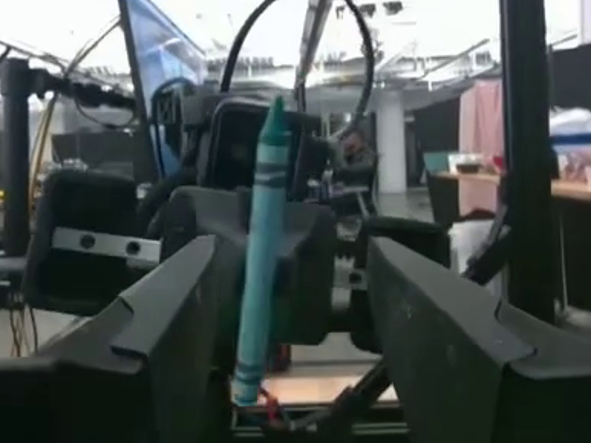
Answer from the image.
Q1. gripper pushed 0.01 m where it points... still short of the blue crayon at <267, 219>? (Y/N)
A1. Y

